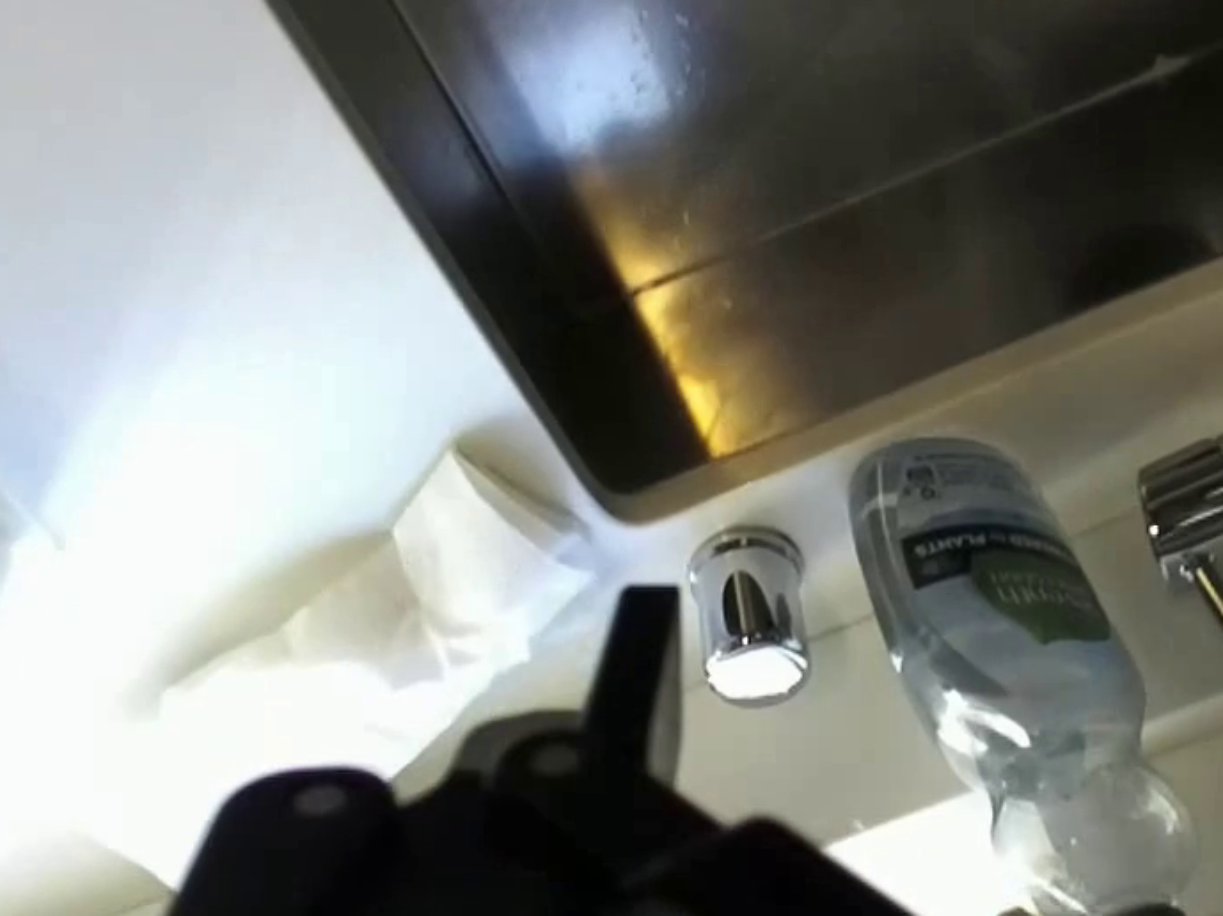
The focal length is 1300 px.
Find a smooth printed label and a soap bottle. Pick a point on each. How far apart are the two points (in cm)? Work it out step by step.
Smooth printed label: pixel (1016, 570), depth ≈ 45.1 cm
Soap bottle: pixel (1025, 687), depth ≈ 41.1 cm
Gap across the image ≈ 3.5 cm
Depth gap = 45.1 - 41.1 = 4.0 cm
Distance = sqrt(gap across the image^2 + depth gap^2) = sqrt(3.5^2 + 4.0^2) = 5.3 cm
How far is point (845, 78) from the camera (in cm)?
59.2
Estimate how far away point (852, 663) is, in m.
0.557
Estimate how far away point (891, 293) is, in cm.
59.1
